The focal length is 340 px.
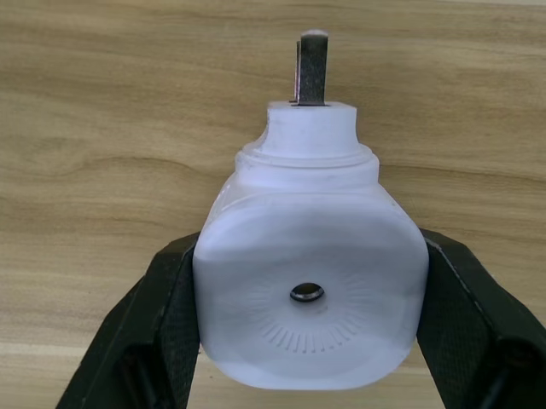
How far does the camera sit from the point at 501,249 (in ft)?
0.385

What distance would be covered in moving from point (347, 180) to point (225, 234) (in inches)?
1.14

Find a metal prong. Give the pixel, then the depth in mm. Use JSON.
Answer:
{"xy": [313, 68], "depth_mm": 77}

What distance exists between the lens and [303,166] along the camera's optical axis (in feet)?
0.234

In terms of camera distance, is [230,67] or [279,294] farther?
[230,67]

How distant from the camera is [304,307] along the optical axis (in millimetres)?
81

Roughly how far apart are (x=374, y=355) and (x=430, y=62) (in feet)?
0.305

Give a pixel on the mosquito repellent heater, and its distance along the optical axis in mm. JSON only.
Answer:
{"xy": [310, 290], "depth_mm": 82}

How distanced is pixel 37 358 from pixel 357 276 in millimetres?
129

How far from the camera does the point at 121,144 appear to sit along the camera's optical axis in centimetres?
11.2

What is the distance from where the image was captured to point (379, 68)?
0.356 ft

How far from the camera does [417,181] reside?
0.113m

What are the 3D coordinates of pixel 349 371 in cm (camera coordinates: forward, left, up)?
(8.3, -1.9, -4.3)

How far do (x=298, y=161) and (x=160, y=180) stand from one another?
59mm

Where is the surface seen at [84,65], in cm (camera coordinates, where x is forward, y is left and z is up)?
(10.9, 6.3, 4.6)

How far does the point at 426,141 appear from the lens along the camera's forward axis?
4.41 inches

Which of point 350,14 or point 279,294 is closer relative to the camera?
point 279,294

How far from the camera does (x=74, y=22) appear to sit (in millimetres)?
108
